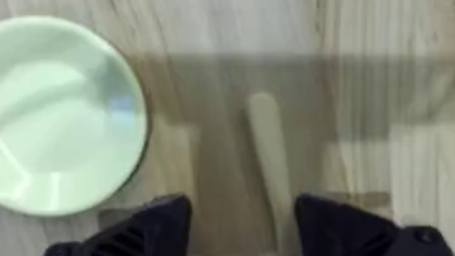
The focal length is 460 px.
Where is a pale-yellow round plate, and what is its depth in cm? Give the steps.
Position in the image: (41, 114)
Opposite edges: (42, 17), (42, 216)
Size in pixels = 216 - 17 = 199 px
Physical size ≈ 7.9 cm
Distance = focal length × physical size / size in pixels = 460 × 7.9 / 199 = 18.3 cm
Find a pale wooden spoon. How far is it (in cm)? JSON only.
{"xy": [269, 169], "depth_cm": 20.7}
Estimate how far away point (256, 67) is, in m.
0.199
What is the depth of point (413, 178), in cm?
21.5
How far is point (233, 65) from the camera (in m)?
0.198
